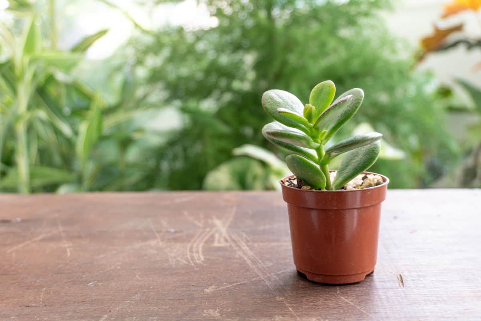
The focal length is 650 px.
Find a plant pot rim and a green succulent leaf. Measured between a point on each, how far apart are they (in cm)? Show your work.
Plant pot rim: pixel (336, 191), depth ≈ 36.3 cm
Green succulent leaf: pixel (349, 145), depth ≈ 34.2 cm
Gap in the image plane ≈ 2.5 cm
Depth gap = 36.3 - 34.2 = 2.1 cm
Total distance = √(gap in the image plane² + depth gap²) = √(2.5² + 2.1²) = 3.3 cm
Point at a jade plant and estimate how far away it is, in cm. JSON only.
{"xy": [319, 133], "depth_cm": 36.3}
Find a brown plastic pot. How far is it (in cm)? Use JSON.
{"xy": [334, 231], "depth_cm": 37.0}
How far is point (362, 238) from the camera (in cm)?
37.5
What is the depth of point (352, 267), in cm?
37.6
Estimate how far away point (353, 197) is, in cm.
36.5
